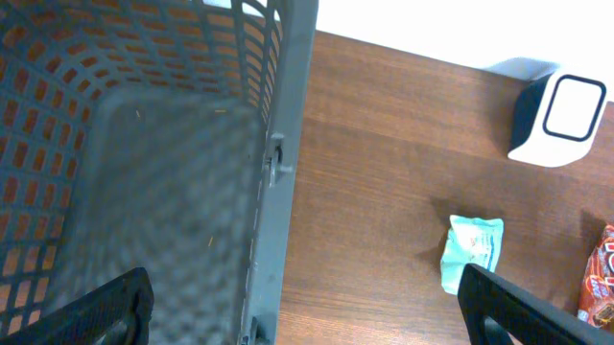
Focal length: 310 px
Where in the image do you see the teal packet, and how far from the camera (in mm)? If it isn't there, say "null".
Answer:
(x=472, y=251), 436 mm
Point to the scanner. If it isn't there, say "null".
Answer:
(x=561, y=115)
Where in the image can you see the basket? If it isn't there, say "null".
Answer:
(x=145, y=144)
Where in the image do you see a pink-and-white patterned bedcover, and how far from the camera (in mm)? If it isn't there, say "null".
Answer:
null
